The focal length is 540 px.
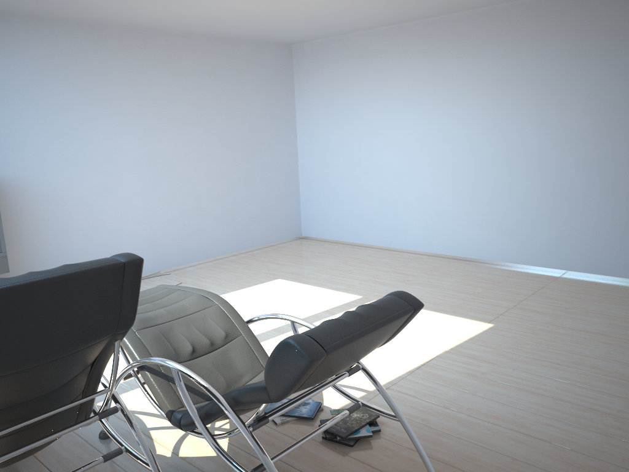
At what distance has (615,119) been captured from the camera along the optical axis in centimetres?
541

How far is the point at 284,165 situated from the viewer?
27.0 ft

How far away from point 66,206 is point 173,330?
3.50m

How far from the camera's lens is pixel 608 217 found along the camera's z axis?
5608 mm

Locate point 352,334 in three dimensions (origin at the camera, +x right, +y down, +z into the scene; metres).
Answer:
(0.14, 0.37, 2.05)

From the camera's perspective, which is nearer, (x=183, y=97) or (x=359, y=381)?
(x=359, y=381)

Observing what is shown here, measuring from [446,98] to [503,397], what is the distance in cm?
420

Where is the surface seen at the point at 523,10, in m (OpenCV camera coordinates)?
(2.23, -2.41, 5.82)

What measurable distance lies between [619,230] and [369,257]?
2.91m

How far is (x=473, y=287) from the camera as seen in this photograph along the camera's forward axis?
223 inches

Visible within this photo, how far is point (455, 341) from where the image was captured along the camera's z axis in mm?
4278

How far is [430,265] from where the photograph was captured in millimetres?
6609

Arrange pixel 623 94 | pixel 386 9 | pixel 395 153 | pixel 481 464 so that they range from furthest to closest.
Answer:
pixel 395 153 → pixel 386 9 → pixel 623 94 → pixel 481 464

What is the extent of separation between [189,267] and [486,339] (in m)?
4.12

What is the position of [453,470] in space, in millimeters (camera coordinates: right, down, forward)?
(683, 1156, 2687)

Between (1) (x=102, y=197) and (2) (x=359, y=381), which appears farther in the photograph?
(1) (x=102, y=197)

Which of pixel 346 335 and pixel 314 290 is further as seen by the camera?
pixel 314 290

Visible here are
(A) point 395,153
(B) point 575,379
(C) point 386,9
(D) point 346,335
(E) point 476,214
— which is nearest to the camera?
(D) point 346,335

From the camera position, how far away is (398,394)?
347cm

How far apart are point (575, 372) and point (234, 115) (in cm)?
537

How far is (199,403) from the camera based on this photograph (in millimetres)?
2733

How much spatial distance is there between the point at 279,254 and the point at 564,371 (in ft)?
14.9

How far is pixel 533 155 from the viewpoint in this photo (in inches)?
236
